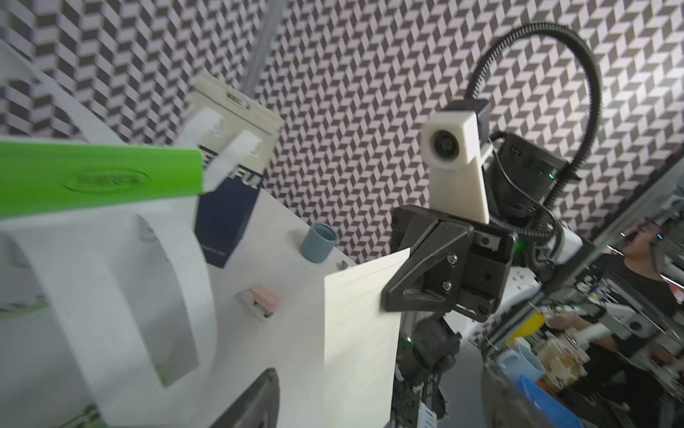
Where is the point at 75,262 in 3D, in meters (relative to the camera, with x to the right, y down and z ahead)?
(-0.141, 0.025, 0.152)

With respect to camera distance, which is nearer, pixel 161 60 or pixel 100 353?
pixel 100 353

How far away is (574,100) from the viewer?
53.3 cm

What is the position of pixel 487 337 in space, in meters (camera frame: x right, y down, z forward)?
(0.438, 0.347, 0.702)

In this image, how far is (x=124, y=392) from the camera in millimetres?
142

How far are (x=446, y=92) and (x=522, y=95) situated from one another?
170 millimetres

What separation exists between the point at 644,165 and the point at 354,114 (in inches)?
27.61

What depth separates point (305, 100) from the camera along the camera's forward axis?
2.525 ft

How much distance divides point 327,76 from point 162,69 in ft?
1.22

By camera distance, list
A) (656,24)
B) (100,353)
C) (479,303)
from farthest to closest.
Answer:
(656,24)
(479,303)
(100,353)

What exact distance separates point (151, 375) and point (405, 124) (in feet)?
2.21

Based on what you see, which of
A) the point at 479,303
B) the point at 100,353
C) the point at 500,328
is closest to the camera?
the point at 100,353

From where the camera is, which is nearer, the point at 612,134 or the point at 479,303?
the point at 479,303

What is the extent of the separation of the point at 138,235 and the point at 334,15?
2.344ft

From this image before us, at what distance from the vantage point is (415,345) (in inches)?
17.07

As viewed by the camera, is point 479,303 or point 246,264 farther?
point 246,264

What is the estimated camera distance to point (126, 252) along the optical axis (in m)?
0.19

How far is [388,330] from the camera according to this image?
0.16 m

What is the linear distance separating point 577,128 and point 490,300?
2.019 ft

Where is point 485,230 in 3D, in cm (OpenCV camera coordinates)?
(11.2, 1.2, 18.6)

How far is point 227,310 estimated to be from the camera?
0.43 metres

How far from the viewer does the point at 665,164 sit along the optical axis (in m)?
0.50

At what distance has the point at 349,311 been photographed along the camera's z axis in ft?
0.44
